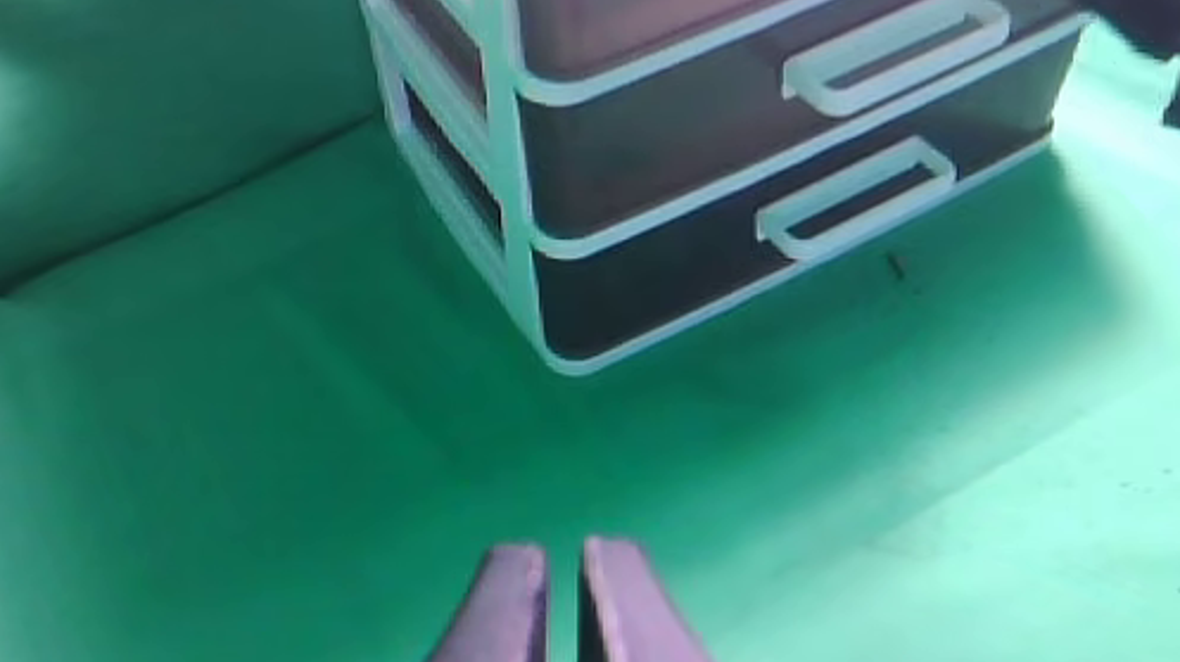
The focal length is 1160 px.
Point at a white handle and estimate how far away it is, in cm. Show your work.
Location: (855, 181)
Edge pixels: (841, 172), (873, 235)
Apparent span = √((873 − 841)² + (235 − 172)²) = 71 px
True span ≈ 3.6 cm
Depth = focal length × true span / apparent span = 1160 × 3.6 / 71 = 58.8 cm
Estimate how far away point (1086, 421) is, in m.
0.56
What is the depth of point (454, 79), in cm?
55.2
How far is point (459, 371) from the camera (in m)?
0.60
